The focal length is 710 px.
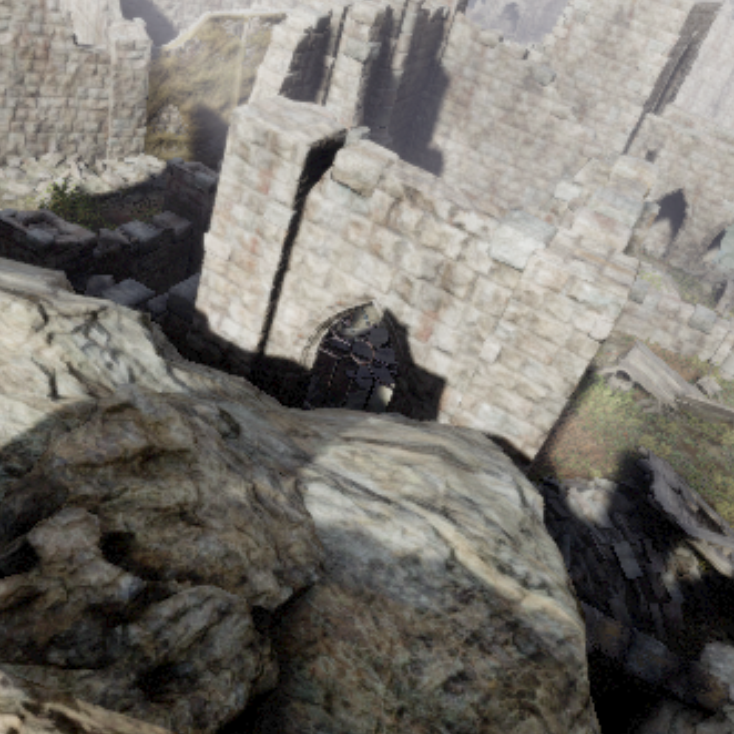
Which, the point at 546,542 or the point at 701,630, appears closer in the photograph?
the point at 546,542

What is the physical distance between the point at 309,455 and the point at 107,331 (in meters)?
2.34

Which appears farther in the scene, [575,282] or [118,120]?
[118,120]

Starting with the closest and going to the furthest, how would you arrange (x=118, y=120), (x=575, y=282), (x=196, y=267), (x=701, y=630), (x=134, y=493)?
(x=134, y=493) → (x=575, y=282) → (x=701, y=630) → (x=196, y=267) → (x=118, y=120)

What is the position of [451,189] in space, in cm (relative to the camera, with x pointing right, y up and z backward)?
(119, 254, -992)

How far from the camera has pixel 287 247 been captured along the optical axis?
1076 centimetres

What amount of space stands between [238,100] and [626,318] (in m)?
16.6

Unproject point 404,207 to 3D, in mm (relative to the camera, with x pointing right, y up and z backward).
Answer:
(522, 2259, -9787)

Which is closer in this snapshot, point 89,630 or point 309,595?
point 89,630

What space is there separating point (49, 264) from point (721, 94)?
56.7 m

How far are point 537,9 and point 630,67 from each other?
47.9 metres

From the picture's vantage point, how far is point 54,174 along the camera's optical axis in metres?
24.3

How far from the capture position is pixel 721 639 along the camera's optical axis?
47.1 ft

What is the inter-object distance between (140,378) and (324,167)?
5.25 metres

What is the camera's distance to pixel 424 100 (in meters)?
28.1

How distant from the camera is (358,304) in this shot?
1090 centimetres

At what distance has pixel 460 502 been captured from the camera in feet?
19.3

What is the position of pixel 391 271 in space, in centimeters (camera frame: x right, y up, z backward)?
(35, 143, -1034)

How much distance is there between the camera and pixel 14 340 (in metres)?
5.90

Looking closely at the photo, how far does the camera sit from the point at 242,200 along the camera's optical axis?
414 inches

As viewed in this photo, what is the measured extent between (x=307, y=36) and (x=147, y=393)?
16.0 metres

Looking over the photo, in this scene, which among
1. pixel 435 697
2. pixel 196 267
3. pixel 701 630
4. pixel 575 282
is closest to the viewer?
pixel 435 697

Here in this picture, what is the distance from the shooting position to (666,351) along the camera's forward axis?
23701 mm
